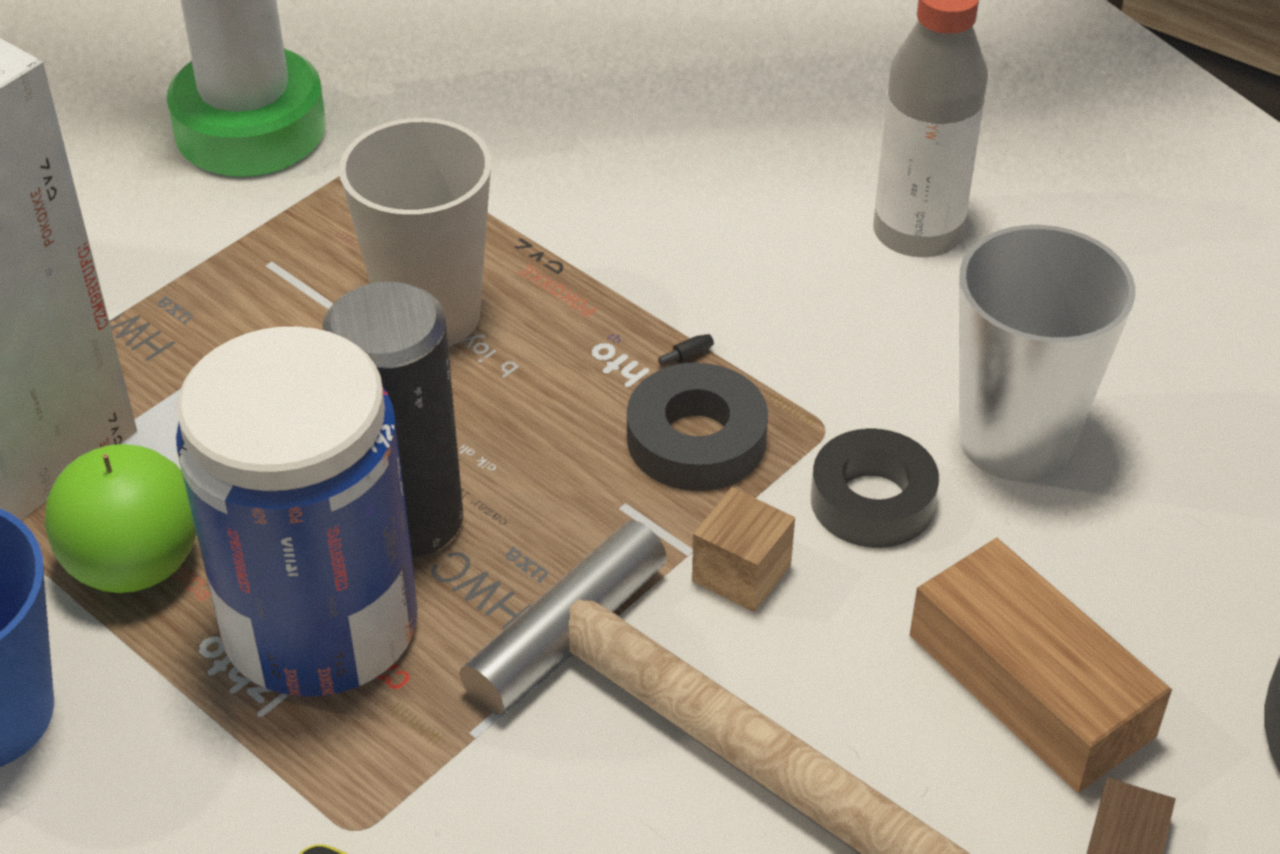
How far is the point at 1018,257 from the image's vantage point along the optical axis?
0.96 m

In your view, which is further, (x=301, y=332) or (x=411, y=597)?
(x=411, y=597)

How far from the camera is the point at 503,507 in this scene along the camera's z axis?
973 mm

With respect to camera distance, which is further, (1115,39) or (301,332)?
(1115,39)

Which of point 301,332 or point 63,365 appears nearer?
point 301,332

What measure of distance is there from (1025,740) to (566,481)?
25.4 cm

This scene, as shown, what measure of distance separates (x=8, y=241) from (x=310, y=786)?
10.56 inches

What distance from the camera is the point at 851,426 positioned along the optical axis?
1.01 metres

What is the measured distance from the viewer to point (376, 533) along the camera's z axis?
83.8 cm

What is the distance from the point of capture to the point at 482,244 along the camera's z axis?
1018 millimetres

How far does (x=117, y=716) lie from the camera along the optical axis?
0.89 metres

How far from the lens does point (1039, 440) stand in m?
0.96

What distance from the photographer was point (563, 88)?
120.2 centimetres

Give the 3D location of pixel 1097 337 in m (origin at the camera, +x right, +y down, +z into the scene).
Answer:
(0.204, -0.040, 0.905)

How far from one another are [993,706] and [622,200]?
386 mm

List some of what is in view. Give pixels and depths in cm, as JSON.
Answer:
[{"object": "block", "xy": [742, 549], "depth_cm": 91.1}]

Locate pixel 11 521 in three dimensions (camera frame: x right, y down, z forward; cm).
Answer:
(-26.3, 3.9, 84.8)

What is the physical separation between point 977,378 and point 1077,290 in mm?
70
